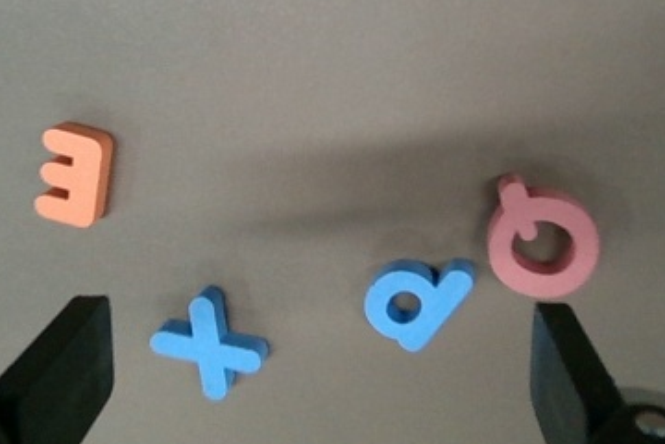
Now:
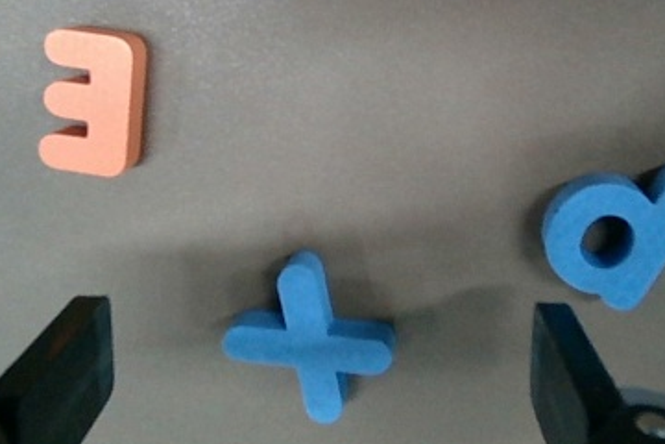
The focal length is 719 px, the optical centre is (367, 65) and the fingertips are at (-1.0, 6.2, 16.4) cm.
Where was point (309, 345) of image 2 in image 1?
[207, 348]
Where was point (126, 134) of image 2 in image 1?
[95, 200]
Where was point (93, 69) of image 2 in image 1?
[75, 156]
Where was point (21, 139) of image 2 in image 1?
[22, 192]
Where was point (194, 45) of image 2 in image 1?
[146, 144]
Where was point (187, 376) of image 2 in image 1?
[126, 358]
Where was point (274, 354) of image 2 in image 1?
[184, 352]
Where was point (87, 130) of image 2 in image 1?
[68, 195]
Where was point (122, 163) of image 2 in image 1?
[91, 219]
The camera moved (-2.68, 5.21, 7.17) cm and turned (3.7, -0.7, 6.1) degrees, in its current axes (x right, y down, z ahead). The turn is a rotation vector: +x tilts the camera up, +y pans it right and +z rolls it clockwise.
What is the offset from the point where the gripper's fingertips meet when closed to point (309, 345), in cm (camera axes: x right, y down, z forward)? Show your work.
In image 1: (207, 348)
Lens distortion: small
With the camera's turn undone = (207, 348) rotated by (-3.7, 0.7, -6.1) degrees = (246, 418)
Disparity in y = 418 - 345 = 73 px
Pixels from centre = 418 - 65 = 353 px
Depth = (focal length × move down - pixels from centre × move ahead) / disparity = (719 × 5.21 - 353 × 7.17) / 73 = (3745.99 - 2531.01) / 73 = 1214.98 / 73 = 16.6 cm
Right of the camera = (x - centre x) × depth / focal length = (309 - 367) × 16.6 / 719 = -1.3 cm
Down from the camera = (y - centre y) × depth / focal length = (345 - 65) × 16.6 / 719 = 6.5 cm
Offset = (right, down, depth) - fingertips = (-1.3, 6.5, 16.6) - (-1.0, 6.2, 16.4) = (-0.3, 0.3, 0.2) cm
Between the fingers? yes
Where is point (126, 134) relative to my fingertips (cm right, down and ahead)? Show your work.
In image 1: (95, 200)
Lens distortion: small
With the camera's turn undone = (95, 200) rotated by (-3.7, 0.7, -6.1) degrees = (119, 276)
Disparity in y = 276 - 134 = 142 px
Pixels from centre = 276 - 65 = 211 px
Depth = (focal length × move down - pixels from centre × move ahead) / disparity = (719 × 5.21 - 211 × 7.17) / 142 = (3745.99 - 1512.87) / 142 = 2233.12 / 142 = 15.7 cm
Right of the camera = (x - centre x) × depth / focal length = (126 - 367) × 15.7 / 719 = -5.3 cm
Down from the camera = (y - centre y) × depth / focal length = (134 - 65) × 15.7 / 719 = 1.5 cm
Offset = (right, down, depth) - fingertips = (-5.3, 1.5, 15.7) - (-1.0, 6.2, 16.4) = (-4.3, -4.7, -0.7) cm
Between the fingers? no
